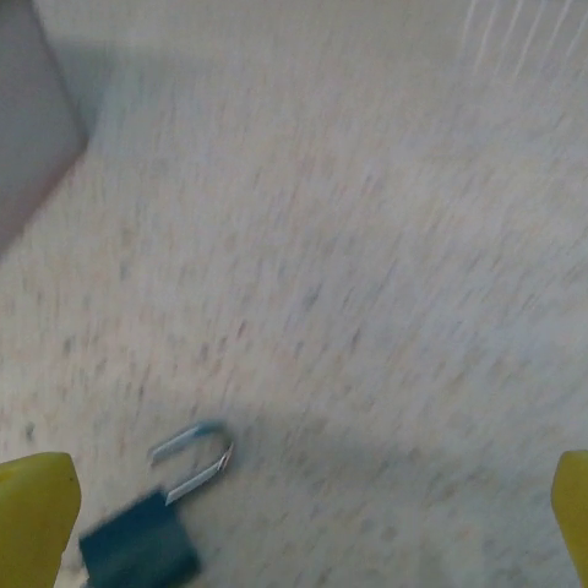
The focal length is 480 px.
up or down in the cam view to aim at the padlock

down

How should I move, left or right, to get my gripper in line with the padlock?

left

